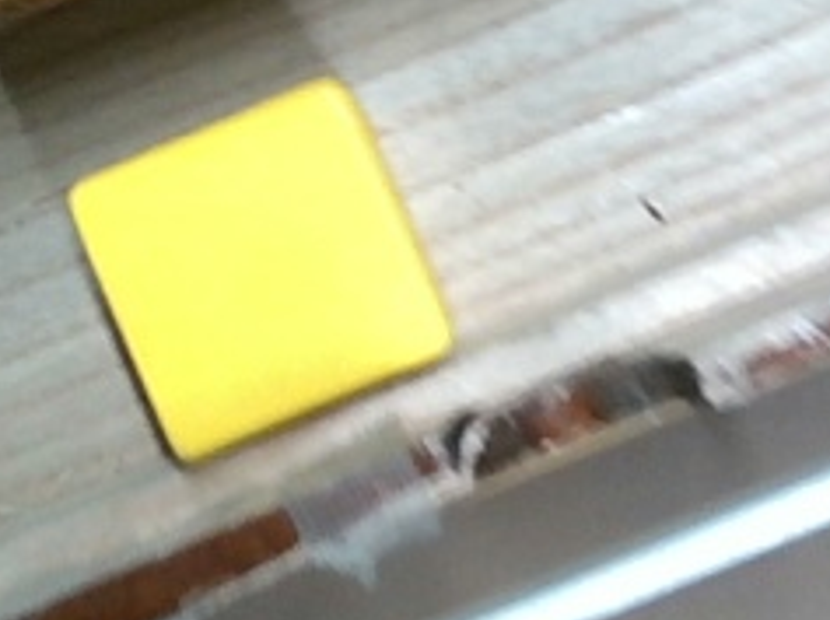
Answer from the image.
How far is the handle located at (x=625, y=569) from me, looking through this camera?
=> 30.7 centimetres.
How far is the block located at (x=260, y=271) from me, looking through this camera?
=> 22.3 centimetres.
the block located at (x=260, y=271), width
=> About 5.0 centimetres.
